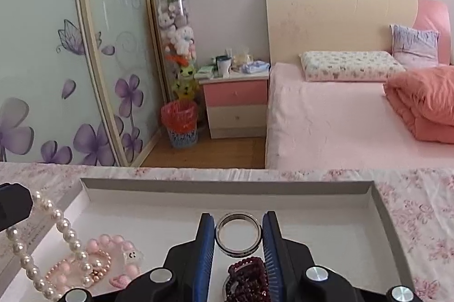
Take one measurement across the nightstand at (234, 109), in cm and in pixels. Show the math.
True span ≈ 45.7 cm
Edge pixels: (233, 71), (235, 137)
Span in pixels = sqrt((235 - 233)^2 + (137 - 71)^2) = 66 px
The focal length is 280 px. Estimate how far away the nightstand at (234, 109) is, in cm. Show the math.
Depth = focal length * true span / span in pixels = 280 * 45.7 / 66 = 193.9 cm
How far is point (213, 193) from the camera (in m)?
0.278
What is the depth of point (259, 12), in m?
1.893
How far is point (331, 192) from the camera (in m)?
0.258
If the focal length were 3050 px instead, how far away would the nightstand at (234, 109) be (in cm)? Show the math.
Depth = focal length * true span / span in pixels = 3050 * 45.7 / 66 = 2111.9 cm
